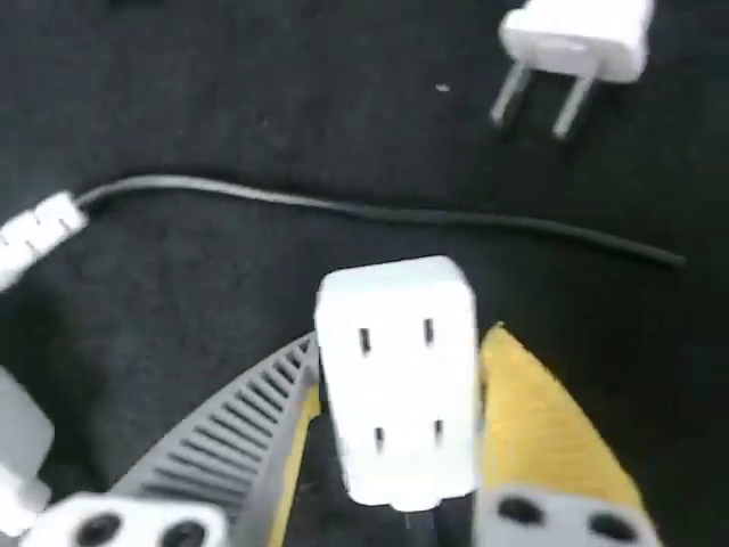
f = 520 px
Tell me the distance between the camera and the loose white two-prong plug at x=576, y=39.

9.1 cm

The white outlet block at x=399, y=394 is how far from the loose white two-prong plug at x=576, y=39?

7.2 cm

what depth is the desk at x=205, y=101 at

10.5 cm

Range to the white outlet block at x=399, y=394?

10.1 cm

